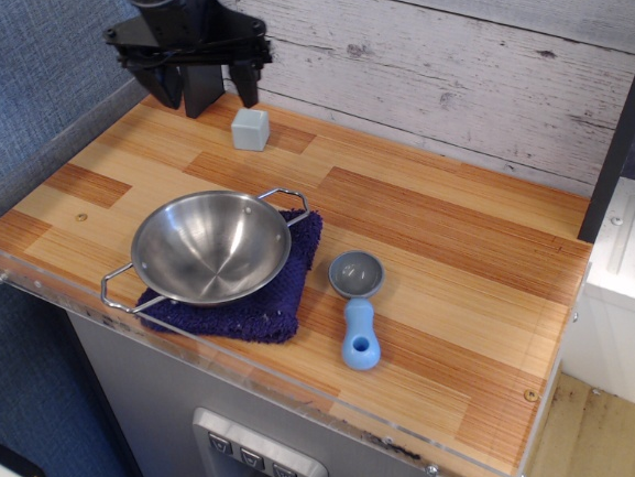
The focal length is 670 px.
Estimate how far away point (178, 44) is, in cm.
40.2
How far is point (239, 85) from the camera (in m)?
0.43
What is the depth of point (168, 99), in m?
0.45
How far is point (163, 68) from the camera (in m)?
0.45
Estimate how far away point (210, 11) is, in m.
0.41
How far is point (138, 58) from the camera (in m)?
0.42
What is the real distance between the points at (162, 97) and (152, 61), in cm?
3.2
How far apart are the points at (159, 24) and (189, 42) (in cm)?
2.1
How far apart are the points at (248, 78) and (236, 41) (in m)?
0.03
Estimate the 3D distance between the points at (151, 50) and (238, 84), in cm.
5.9
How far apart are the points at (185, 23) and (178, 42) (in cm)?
1.9
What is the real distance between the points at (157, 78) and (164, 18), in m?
0.06
